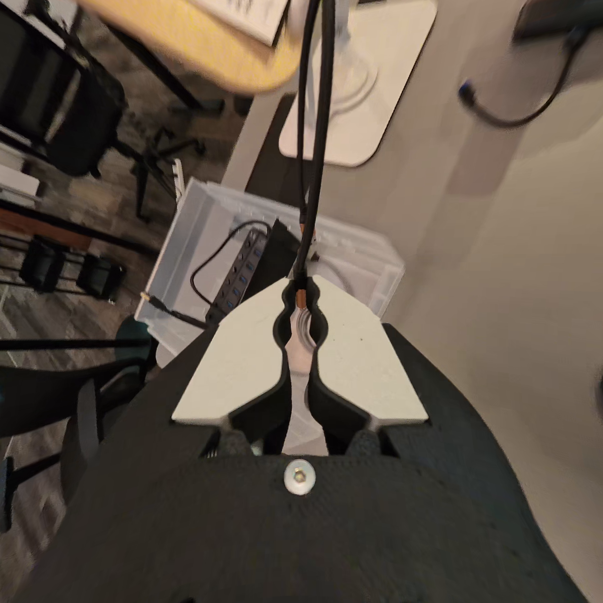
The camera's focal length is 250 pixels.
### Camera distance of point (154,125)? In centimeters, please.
193 centimeters

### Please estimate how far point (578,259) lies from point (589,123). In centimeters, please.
14 centimeters

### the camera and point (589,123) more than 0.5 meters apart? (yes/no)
No

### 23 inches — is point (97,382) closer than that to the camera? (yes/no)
No

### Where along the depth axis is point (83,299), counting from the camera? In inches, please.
81 inches

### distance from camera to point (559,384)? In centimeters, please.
23 centimeters

